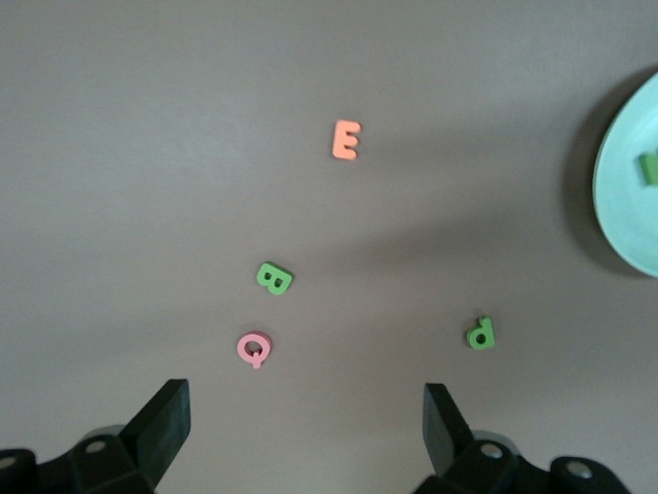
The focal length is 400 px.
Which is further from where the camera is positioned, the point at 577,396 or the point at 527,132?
the point at 577,396

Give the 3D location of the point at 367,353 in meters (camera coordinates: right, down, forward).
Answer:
(0.037, 0.105, 0.411)

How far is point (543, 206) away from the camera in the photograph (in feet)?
1.222

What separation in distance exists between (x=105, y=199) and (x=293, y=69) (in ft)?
0.689

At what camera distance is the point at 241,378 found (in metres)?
0.419

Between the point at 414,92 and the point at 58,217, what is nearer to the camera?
the point at 414,92

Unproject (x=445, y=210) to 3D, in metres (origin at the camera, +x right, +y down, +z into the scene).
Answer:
(0.106, -0.038, 0.373)

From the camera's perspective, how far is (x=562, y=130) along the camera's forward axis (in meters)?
0.355

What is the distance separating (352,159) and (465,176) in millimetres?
106

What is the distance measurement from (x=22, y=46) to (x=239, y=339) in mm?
319

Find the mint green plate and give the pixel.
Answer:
[627, 206]

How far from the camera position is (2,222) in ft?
1.227

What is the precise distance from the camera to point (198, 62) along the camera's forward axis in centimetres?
33.9

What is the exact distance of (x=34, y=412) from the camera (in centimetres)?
42.8

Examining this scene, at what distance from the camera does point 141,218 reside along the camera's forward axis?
374 mm

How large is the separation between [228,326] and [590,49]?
1.361 feet

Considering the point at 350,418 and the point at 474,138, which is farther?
the point at 350,418

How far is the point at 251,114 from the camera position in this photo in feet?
1.151
